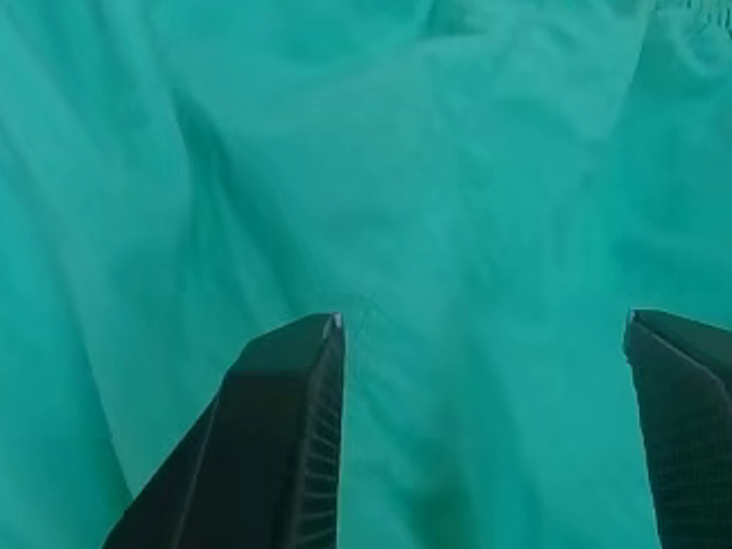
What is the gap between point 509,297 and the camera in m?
0.169

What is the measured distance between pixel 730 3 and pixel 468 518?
17.8cm

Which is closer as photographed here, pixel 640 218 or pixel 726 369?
pixel 726 369

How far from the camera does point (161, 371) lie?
0.504 ft

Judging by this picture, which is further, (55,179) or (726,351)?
(55,179)

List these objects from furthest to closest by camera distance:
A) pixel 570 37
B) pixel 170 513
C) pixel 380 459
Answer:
pixel 570 37 > pixel 380 459 > pixel 170 513

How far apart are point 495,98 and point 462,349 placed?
2.29 inches

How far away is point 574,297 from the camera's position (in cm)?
17.9

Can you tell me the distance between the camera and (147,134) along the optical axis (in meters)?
0.174

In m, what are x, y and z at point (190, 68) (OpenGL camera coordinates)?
(-0.036, 0.042, -0.184)

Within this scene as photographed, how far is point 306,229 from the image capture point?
6.38 inches

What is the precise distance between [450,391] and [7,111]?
0.103 meters

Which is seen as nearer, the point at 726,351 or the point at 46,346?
the point at 726,351

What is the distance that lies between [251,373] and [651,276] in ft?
0.425

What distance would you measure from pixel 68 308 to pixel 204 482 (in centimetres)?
10.0

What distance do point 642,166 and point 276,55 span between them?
0.285 feet

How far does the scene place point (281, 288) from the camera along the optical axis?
0.160 metres

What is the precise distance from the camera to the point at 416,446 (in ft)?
0.490

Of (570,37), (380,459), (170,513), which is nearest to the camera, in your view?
(170,513)

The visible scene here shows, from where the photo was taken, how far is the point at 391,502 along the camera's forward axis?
0.471ft

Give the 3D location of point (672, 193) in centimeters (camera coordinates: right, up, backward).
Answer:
(7.0, 1.8, -20.0)

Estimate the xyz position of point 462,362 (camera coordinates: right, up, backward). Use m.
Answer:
(0.017, -0.016, -0.159)

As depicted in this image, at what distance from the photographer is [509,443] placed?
0.152 metres
